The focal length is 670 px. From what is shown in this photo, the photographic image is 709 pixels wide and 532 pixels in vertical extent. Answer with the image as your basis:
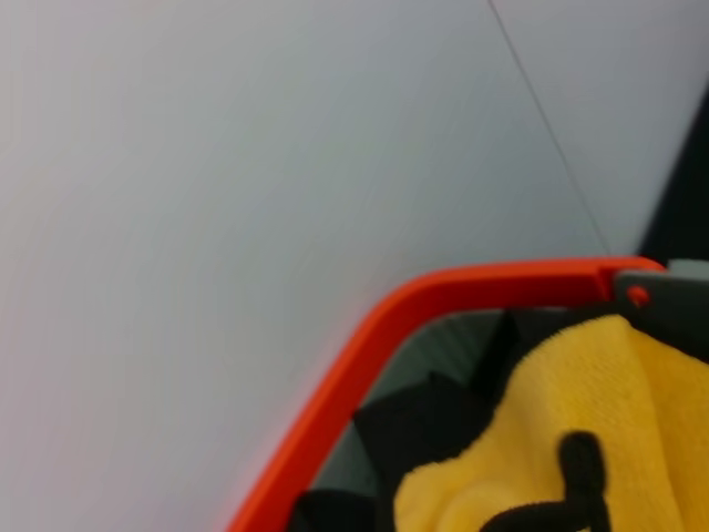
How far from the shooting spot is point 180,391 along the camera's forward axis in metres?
0.293

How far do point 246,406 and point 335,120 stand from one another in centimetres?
14.1

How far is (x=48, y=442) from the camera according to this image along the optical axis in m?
0.262

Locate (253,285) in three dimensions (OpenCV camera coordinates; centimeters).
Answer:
(-4.3, 0.7, 30.7)

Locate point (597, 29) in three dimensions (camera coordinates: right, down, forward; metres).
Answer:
(0.162, -0.155, 0.441)

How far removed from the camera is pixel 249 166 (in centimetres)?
29.5

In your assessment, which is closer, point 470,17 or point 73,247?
point 73,247

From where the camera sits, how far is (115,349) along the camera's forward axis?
0.894 ft

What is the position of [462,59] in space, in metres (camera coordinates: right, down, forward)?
(0.063, -0.114, 0.368)

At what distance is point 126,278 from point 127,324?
0.019m

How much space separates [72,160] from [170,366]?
0.307 ft

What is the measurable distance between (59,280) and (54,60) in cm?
8.0

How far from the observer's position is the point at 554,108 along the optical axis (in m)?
0.423

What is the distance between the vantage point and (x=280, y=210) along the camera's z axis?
0.310 m

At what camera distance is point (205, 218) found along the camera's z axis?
287 millimetres

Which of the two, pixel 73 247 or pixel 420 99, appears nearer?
pixel 73 247

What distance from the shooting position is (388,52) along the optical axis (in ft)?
1.098

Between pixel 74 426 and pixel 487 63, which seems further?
pixel 487 63

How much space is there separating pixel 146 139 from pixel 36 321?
3.18 inches

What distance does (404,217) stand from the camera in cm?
35.8

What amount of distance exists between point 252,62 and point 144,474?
181 millimetres
